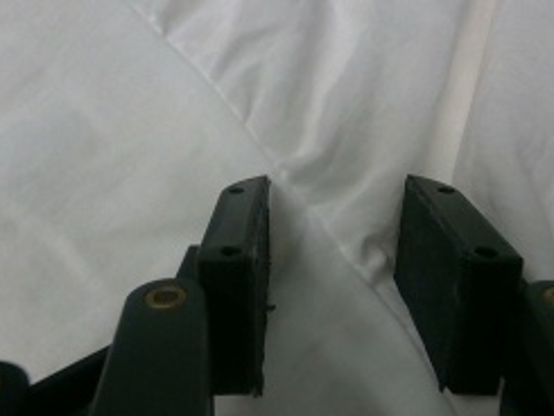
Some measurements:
the surface at [509, 297] vs the surface at [371, 234] farther ... surface at [371, 234]
the surface at [118, 98] vs the surface at [292, 256] farther ... surface at [118, 98]
the fabric at [340, 188] vs the surface at [247, 66] farther ... surface at [247, 66]
the surface at [100, 265] depth estimate (centimeters) ... 14.5
estimated 3D distance, the surface at [118, 98] to the fabric at [340, 188] (centimeters) ... 8.8
the surface at [127, 265] camera distance (centimeters) ... 14.2
the surface at [247, 66] → the surface at [100, 265] length (centimeters) ... 7.6
